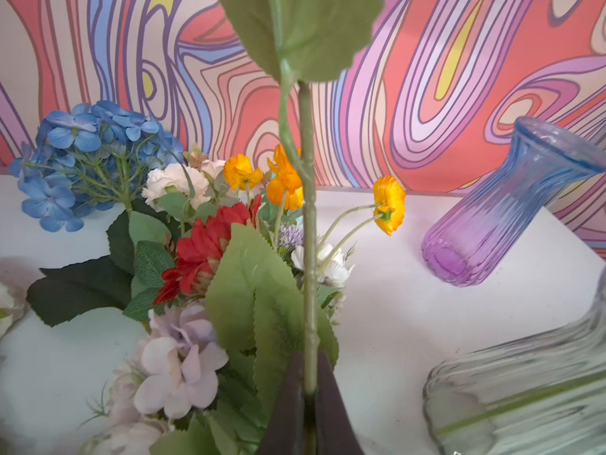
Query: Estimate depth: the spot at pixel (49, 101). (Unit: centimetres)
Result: 36.1 cm
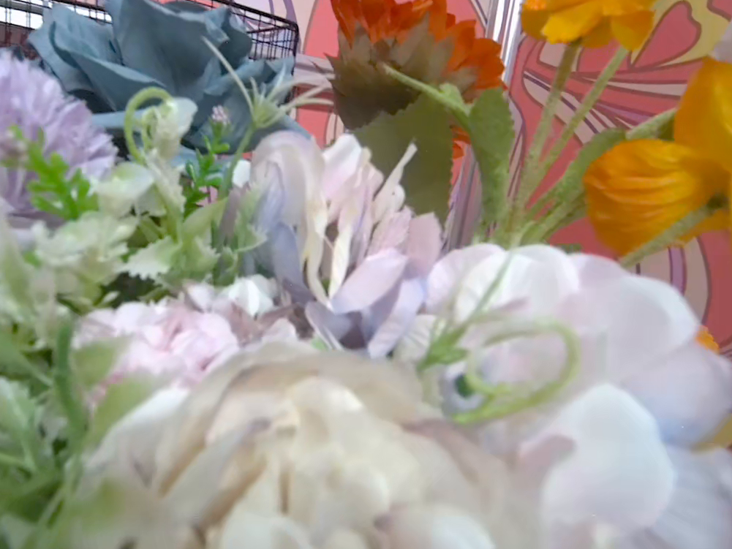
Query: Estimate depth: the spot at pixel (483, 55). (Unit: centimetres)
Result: 24.1 cm
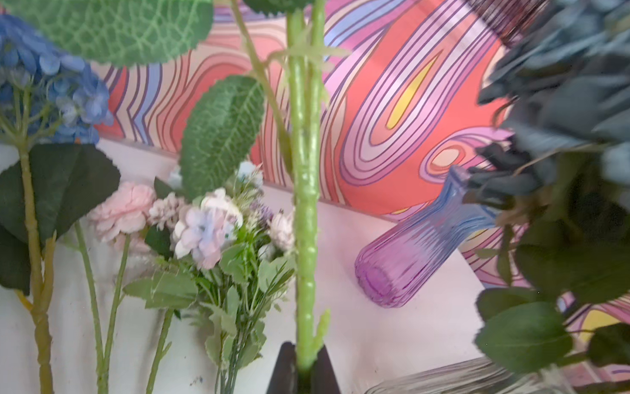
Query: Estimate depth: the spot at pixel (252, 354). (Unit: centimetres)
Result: 26.0 cm
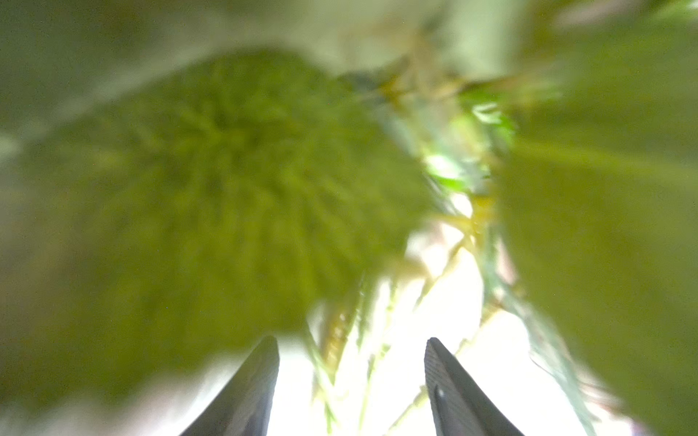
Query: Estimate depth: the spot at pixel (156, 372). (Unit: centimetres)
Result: 8.9 cm
